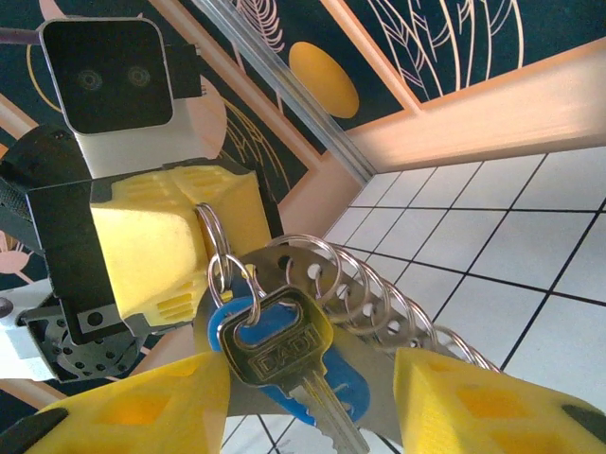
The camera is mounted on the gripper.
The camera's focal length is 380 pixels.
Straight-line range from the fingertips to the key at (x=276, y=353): 1.0 centimetres.
